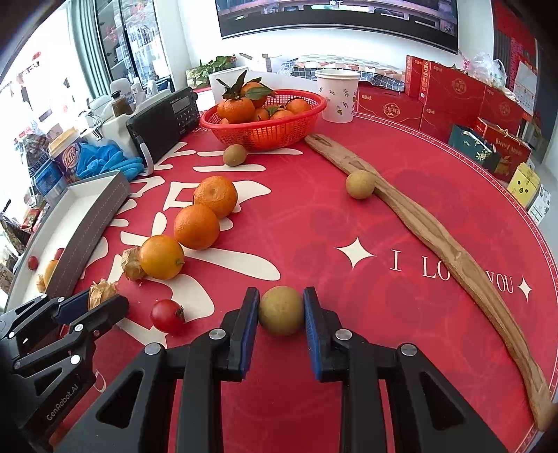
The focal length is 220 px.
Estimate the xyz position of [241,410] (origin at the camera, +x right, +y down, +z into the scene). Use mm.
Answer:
(-23, 99, 93)

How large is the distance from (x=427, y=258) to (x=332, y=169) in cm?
13.4

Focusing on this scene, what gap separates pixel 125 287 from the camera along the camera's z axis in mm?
152

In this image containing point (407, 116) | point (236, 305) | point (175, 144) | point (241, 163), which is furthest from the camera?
point (407, 116)

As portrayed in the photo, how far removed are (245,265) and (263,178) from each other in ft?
0.346

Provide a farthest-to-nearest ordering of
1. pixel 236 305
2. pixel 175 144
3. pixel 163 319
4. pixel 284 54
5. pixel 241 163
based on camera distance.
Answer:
pixel 284 54
pixel 175 144
pixel 241 163
pixel 236 305
pixel 163 319

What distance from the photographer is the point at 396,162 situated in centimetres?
22.3

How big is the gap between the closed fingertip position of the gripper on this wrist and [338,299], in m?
0.036

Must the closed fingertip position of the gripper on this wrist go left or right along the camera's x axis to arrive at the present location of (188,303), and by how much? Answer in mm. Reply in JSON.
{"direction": "left", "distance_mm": 67}

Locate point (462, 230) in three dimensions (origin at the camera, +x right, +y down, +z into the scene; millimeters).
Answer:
(172, -8, 151)

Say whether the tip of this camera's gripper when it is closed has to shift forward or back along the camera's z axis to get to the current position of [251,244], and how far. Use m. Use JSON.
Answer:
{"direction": "forward", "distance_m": 0.038}

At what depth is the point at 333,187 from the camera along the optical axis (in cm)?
20.0

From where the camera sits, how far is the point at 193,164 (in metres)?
0.264

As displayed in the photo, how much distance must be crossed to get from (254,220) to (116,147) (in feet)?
0.978

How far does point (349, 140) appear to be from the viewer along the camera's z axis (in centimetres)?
26.1

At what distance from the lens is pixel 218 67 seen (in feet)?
4.297

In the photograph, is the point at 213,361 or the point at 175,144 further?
the point at 175,144

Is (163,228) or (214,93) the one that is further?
(214,93)

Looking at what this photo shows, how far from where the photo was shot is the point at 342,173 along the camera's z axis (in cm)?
21.3

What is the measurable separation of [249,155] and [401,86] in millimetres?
1419

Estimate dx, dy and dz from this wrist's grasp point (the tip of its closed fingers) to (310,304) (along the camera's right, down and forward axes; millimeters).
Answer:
(14, -4, -27)

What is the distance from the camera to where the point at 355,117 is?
1.046ft

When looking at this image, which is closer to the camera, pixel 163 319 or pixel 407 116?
pixel 163 319

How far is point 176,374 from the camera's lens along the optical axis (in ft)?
0.208

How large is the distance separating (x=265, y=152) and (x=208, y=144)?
10.6 centimetres

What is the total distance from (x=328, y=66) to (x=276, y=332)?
1.521 metres

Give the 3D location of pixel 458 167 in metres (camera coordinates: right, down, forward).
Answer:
(0.251, -0.101, 0.215)
